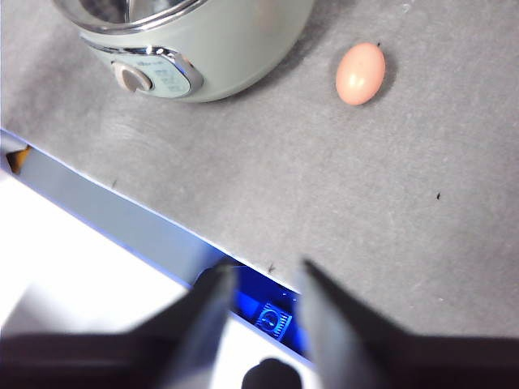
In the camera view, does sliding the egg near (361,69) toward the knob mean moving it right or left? Left.
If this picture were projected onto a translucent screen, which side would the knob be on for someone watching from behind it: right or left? Right.
